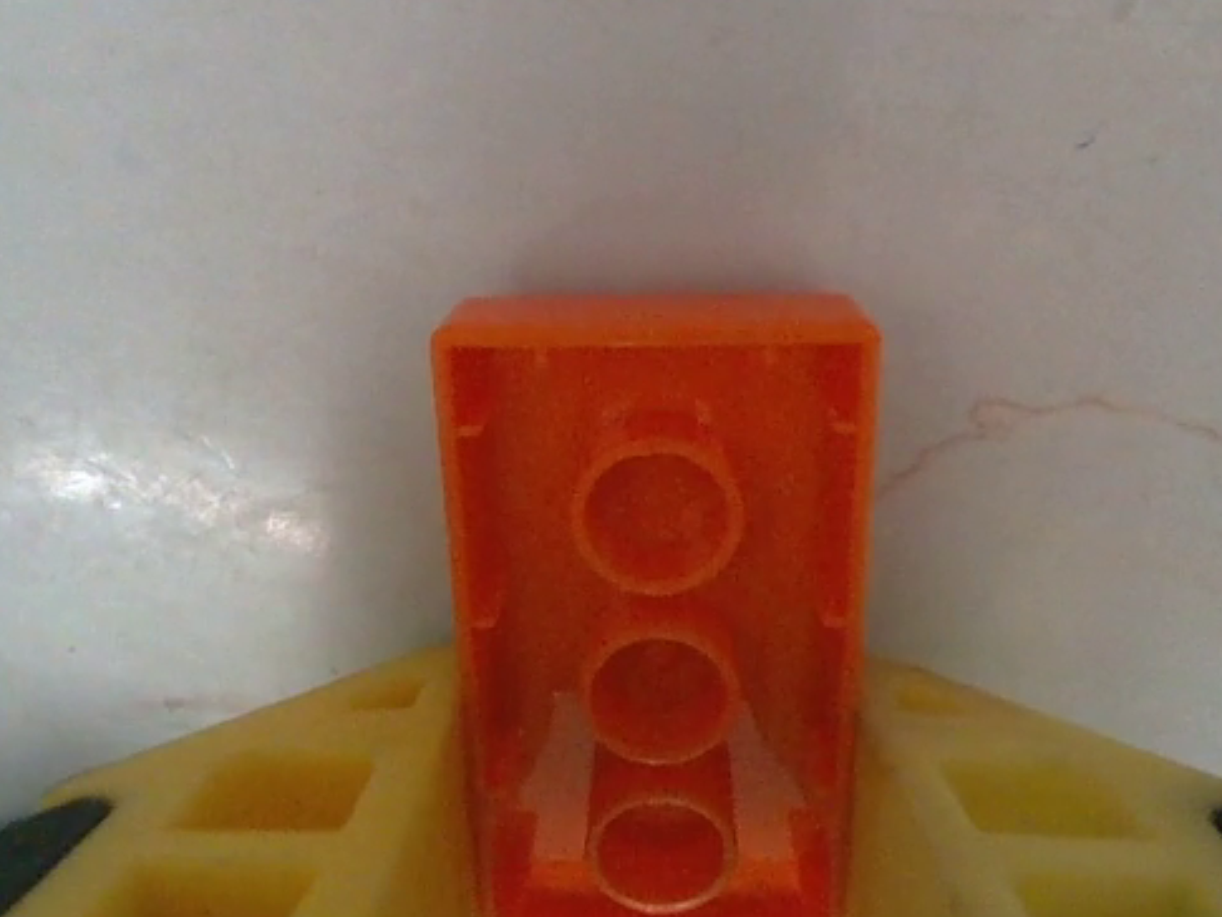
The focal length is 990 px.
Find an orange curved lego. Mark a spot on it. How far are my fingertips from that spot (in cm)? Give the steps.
Where the fingertips would meet: at (662, 699), depth ≈ 9.4 cm
Orange curved lego: at (656, 459), depth ≈ 7.5 cm
Forward = object depth − fingertip depth = 7.5 − 9.4 = -1.9 cm
Right of the fingertips ≈ -0.1 cm
Down from the fingertips ≈ -2.5 cm
Straight-line distance = √(forward² + right² + down²) = √((-1.9)² + (-0.1)² + (-2.5)²) = 3.1 cm
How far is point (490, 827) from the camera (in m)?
0.080
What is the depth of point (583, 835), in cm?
8.5
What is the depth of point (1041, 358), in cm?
8.3
